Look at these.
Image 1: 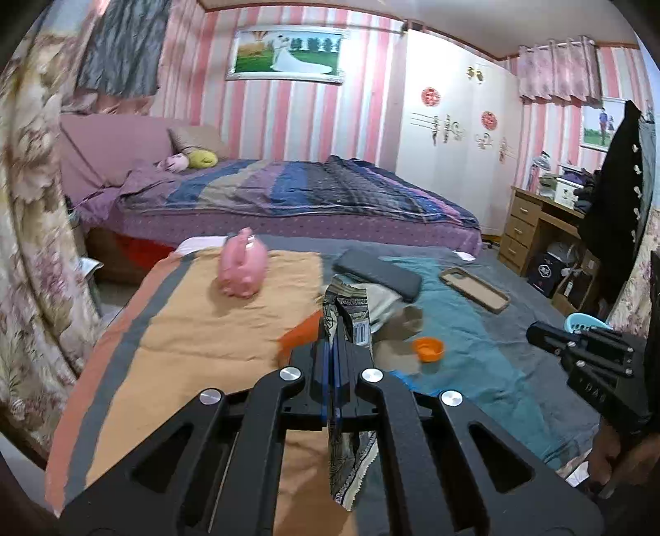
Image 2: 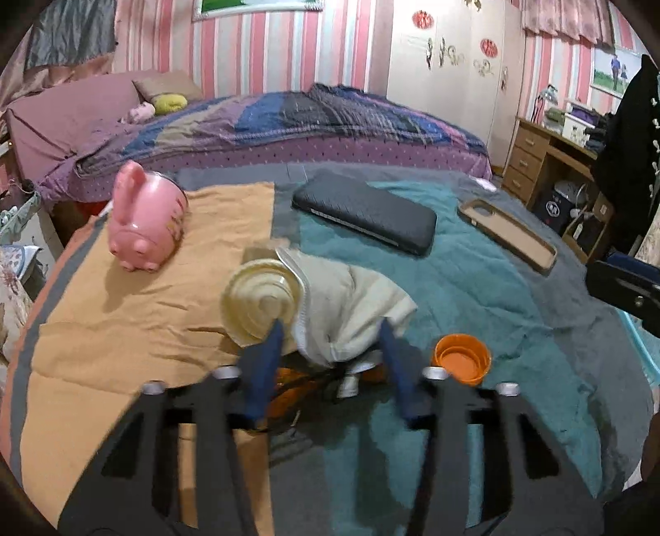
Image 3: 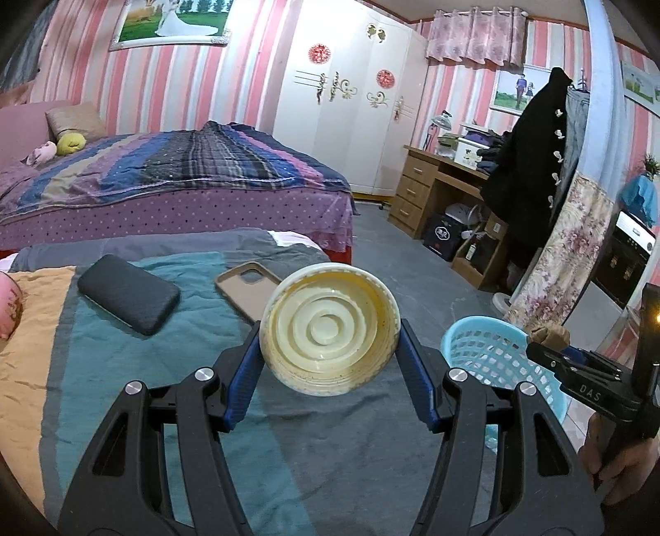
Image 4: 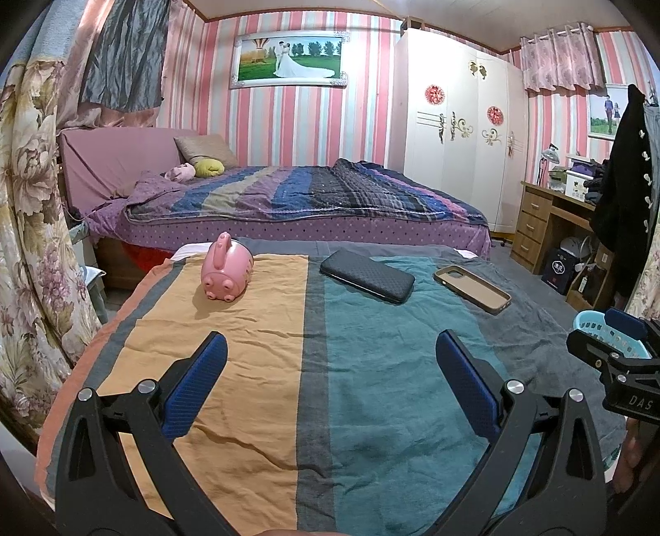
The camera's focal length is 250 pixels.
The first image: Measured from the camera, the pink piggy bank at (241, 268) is 0.330 m away.
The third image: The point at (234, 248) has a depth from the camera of 0.382 m.
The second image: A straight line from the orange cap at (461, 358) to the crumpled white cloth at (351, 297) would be 0.090 m long.
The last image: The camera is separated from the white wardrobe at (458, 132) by 2.024 m.
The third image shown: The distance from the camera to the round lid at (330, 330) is 0.116 m.
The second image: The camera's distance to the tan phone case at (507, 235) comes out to 0.266 m.
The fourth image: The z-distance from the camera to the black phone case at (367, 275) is 0.414 m.
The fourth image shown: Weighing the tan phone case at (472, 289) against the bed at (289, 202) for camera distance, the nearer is the tan phone case.
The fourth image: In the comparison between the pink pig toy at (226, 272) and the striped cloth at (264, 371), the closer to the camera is the striped cloth.
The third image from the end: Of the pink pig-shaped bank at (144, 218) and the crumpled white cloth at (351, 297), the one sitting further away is the pink pig-shaped bank.
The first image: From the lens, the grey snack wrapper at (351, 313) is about 0.133 m away.
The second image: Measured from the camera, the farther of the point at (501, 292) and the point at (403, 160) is the point at (403, 160).
